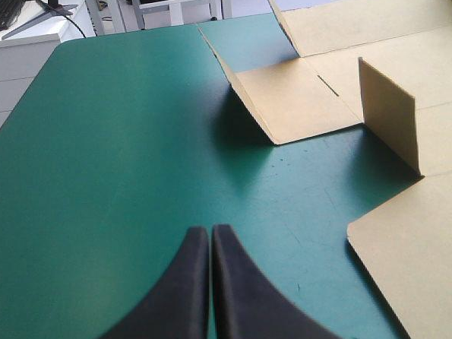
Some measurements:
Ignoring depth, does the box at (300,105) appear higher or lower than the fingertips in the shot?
higher
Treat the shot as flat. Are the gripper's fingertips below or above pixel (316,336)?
above
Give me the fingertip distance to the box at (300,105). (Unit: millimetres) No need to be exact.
380
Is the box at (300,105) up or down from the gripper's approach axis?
down
